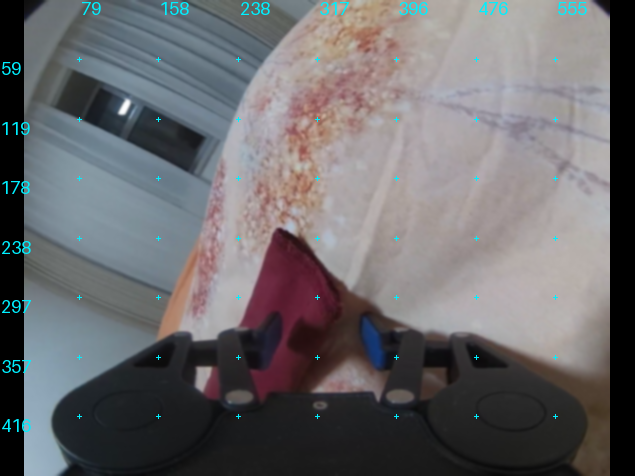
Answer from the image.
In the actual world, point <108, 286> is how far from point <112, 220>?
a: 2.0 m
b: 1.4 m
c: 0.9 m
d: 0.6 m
d
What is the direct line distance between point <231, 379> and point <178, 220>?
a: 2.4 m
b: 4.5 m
a
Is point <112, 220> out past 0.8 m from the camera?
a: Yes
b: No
a
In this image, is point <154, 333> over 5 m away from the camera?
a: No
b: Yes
a
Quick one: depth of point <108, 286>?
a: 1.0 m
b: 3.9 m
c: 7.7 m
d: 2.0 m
d
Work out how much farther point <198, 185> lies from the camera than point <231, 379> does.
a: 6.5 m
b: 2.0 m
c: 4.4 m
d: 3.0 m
b
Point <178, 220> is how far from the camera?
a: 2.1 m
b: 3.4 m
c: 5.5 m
a
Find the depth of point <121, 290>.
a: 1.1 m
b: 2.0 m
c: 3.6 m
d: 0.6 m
b
